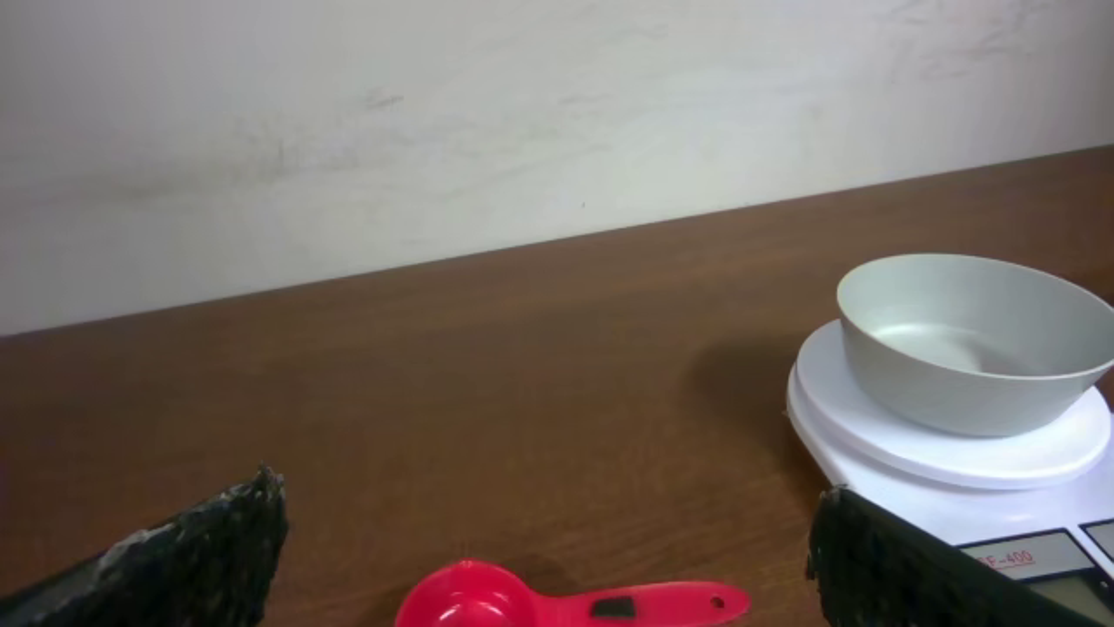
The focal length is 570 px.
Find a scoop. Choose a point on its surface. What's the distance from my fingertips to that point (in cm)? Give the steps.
Where the fingertips would meet: pixel (552, 514), depth ≈ 9.5 cm
Scoop: pixel (474, 594), depth ≈ 25.1 cm
Forward = object depth - fingertip depth = 25.1 - 9.5 = 15.6 cm
Right of the fingertips ≈ -3.6 cm
Down from the fingertips ≈ 9.1 cm
Straight-line distance = sqrt(forward^2 + right^2 + down^2) = sqrt(15.6^2 + (-3.6)^2 + 9.1^2) = 18.4 cm
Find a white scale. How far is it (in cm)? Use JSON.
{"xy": [1006, 495], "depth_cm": 25.7}
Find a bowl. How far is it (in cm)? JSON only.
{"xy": [980, 338], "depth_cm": 32.0}
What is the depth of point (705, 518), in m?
0.294
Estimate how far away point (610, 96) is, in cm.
57.6
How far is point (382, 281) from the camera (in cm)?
59.6
